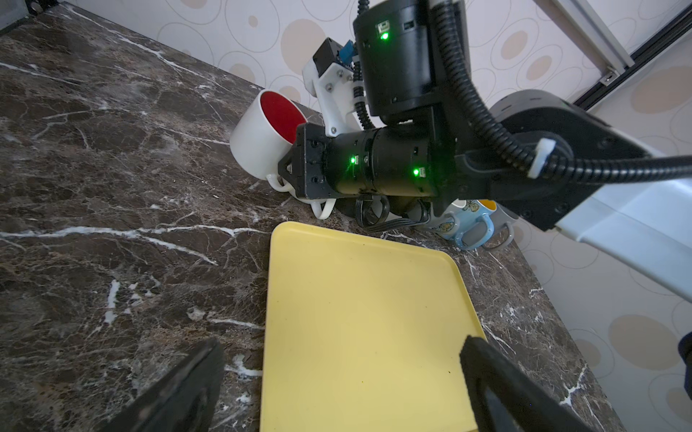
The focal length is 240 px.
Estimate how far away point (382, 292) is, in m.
0.384
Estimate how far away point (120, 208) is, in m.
0.274
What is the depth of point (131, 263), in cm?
25.1
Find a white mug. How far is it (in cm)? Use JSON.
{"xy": [263, 137], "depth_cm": 28.6}
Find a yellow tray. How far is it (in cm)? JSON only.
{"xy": [371, 314], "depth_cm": 35.3}
